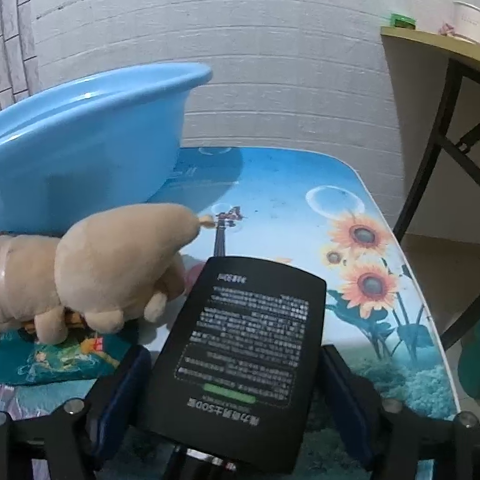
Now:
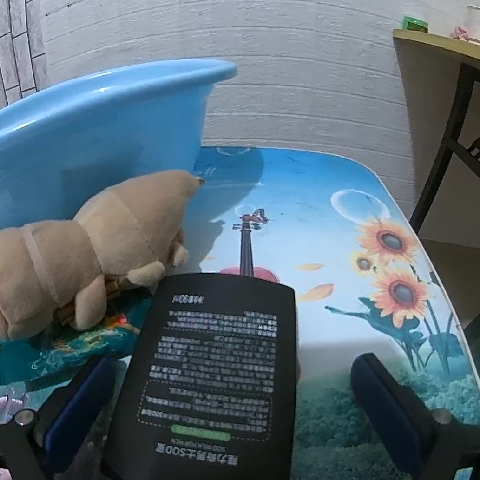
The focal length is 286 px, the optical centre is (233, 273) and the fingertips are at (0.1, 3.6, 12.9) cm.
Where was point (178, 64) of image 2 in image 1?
[158, 70]
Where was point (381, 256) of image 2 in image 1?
[352, 250]
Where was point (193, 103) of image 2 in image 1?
[171, 109]
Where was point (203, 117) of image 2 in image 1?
[184, 120]
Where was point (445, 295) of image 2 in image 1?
[417, 287]
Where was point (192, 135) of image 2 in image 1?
[171, 139]
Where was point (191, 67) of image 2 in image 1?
[169, 73]
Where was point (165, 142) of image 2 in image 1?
[144, 148]
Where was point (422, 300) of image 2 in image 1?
[391, 292]
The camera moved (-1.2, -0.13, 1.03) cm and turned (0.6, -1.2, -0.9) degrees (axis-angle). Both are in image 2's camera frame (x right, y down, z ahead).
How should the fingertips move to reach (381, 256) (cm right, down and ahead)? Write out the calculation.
In image 1: (352, 250)
Lens distortion: too large to triangulate
Estimated depth ≈ 16.3 cm
Right of the camera ≈ 9.4 cm
Down from the camera ≈ -1.0 cm
From the fingertips = (right, down, depth) - fingertips = (9.4, -1.0, 16.3) - (0.1, 3.6, 12.9) = (9.3, -4.6, 3.4) cm
Between the fingers? no
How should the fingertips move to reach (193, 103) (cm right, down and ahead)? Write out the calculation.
In image 1: (171, 109)
Lens distortion: too large to triangulate
Estimated depth ≈ 14.5 cm
Right of the camera ≈ -2.3 cm
Down from the camera ≈ -9.9 cm
From the fingertips = (right, down, depth) - fingertips = (-2.3, -9.9, 14.5) - (0.1, 3.6, 12.9) = (-2.4, -13.5, 1.6) cm
Between the fingers? no
